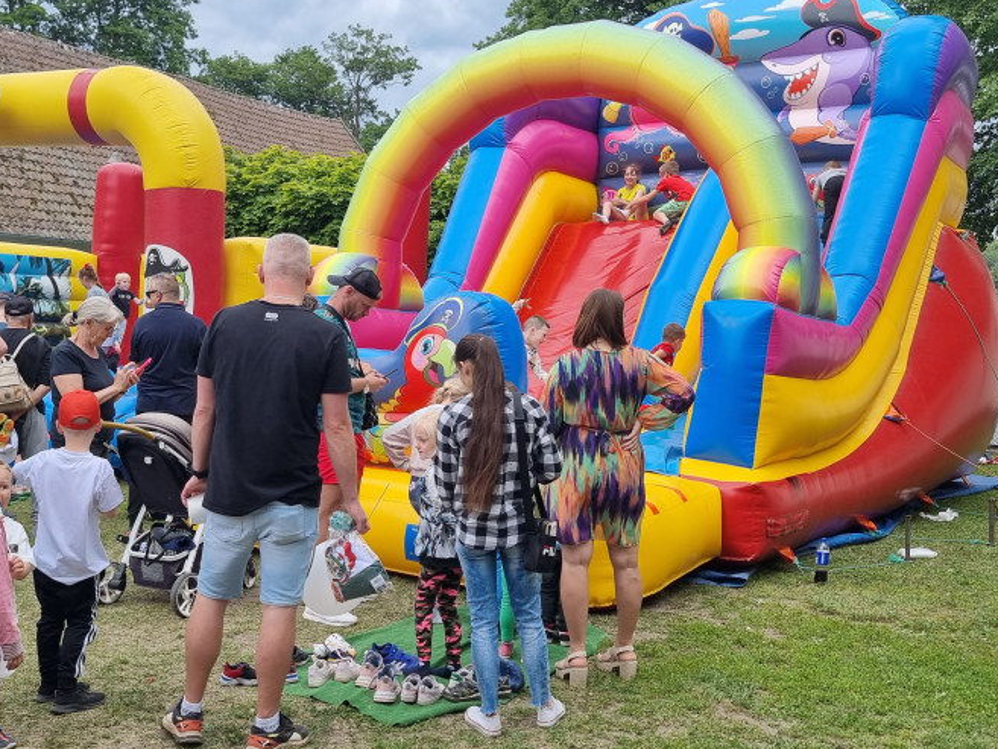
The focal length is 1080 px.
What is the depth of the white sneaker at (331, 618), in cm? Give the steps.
Edges: (302, 614), (357, 621)
Actual span across the view ≈ 24.3 cm
Span in pixels = √((357 - 302)² + (621 - 614)²) = 55 px
Distance = focal length · actual span / span in pixels = 1080 · 24.3 / 55 = 477.2 cm
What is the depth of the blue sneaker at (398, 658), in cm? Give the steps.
Edges: (372, 645), (417, 669)
Actual span across the view ≈ 19.3 cm
Span in pixels = √((417 - 372)² + (669 - 645)²) = 51 px
Distance = focal length · actual span / span in pixels = 1080 · 19.3 / 51 = 408.7 cm
